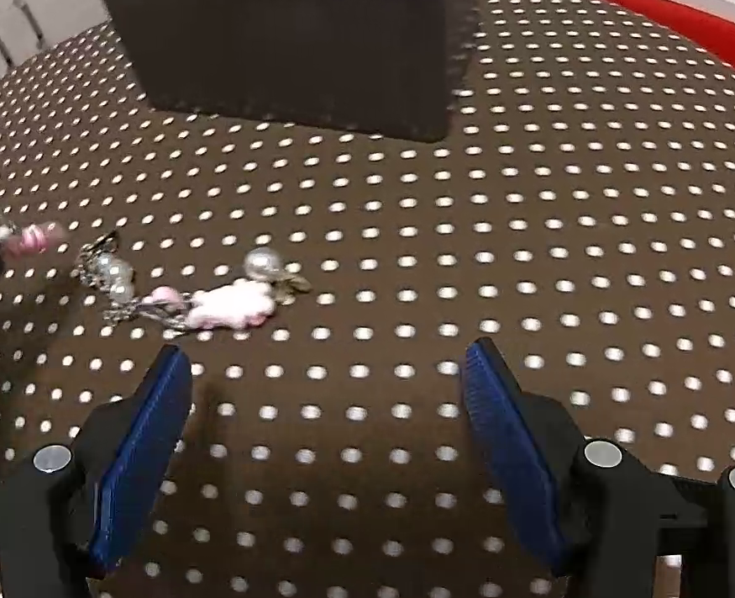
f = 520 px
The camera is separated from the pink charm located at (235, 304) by 5.8 inches.
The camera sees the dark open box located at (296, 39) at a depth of 6.5 inches.
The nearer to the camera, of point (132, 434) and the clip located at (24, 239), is point (132, 434).
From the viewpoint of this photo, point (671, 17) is 35.1 inches away.
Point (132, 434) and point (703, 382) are 5.7 inches apart.
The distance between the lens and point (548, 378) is 5.3 inches.
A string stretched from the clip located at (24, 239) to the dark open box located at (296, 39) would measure 4.5 inches.
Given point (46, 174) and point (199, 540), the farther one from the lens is point (46, 174).
